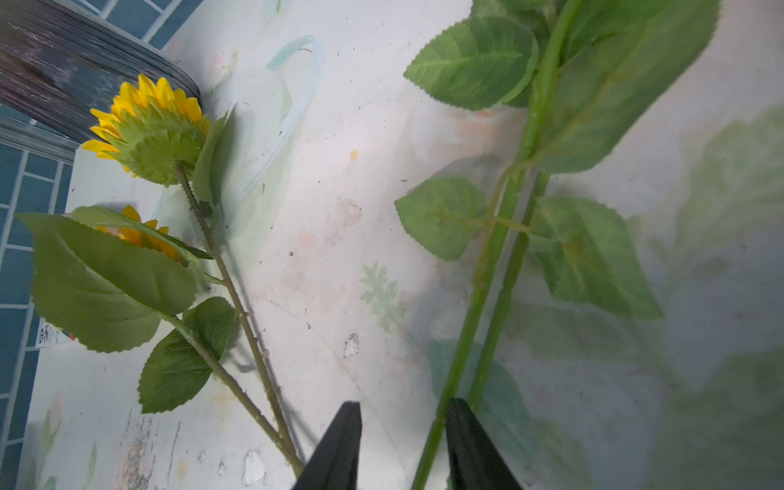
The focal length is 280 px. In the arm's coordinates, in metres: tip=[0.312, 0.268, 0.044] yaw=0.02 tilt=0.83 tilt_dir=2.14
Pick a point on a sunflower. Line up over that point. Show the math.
Sunflower: at (153, 130)
Spot straight below the gripper: (433, 392)
Error right in the image ≈ -0.201 m
Error up in the image ≈ 0.158 m
Image right, in the arm's axes = (cos(yaw), sin(yaw)) = (cos(0.02), sin(0.02)) = (1.000, 0.020)
Image up, in the arm's axes = (-sin(yaw), cos(yaw)) = (-0.020, 1.000)
Move = error right · image right + error up · image up = -0.201 · (1.000, 0.020) + 0.158 · (-0.020, 1.000) = (-0.204, 0.154) m
Target = tip + move = (0.312, 0.268) + (-0.204, 0.154) = (0.108, 0.422) m
Length of the move = √((-0.204)² + 0.154²) = 0.256 m
Already lined up (within 0.02 m)? 0.256 ≥ 0.02, so no
